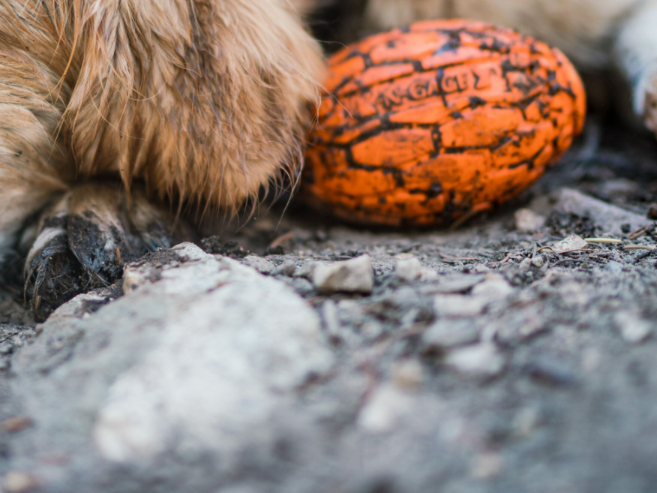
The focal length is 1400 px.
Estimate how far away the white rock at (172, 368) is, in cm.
45.5
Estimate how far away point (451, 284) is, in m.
0.488
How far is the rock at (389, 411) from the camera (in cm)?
43.1
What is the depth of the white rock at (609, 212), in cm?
57.3
